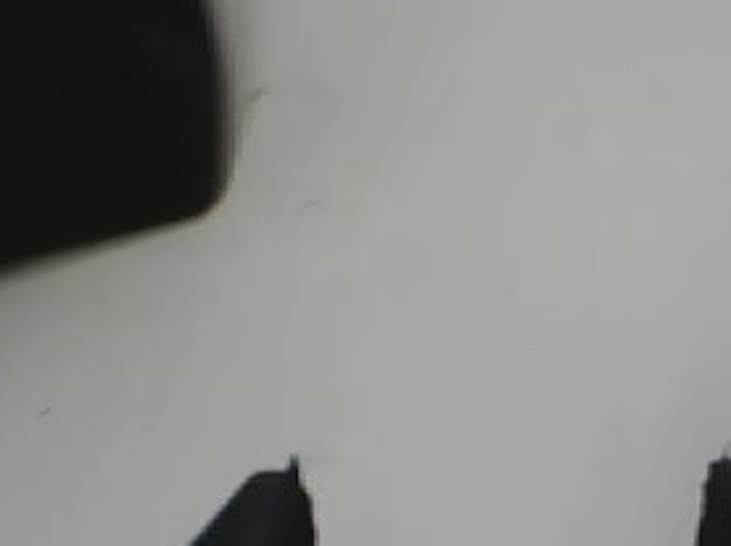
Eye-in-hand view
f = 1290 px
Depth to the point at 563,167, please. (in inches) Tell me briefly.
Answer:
From where the picture was taken, the point at 563,167 is about 16.8in away.
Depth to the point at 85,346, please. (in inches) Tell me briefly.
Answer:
From where the picture was taken, the point at 85,346 is about 16.9in away.
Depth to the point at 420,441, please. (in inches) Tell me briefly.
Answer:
From where the picture was taken, the point at 420,441 is about 14.9in away.
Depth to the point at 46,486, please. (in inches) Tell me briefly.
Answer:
From where the picture was taken, the point at 46,486 is about 15.8in away.
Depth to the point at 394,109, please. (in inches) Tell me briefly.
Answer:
From where the picture was taken, the point at 394,109 is about 18.1in away.
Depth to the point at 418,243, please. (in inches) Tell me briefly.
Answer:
From where the picture was taken, the point at 418,243 is about 16.6in away.
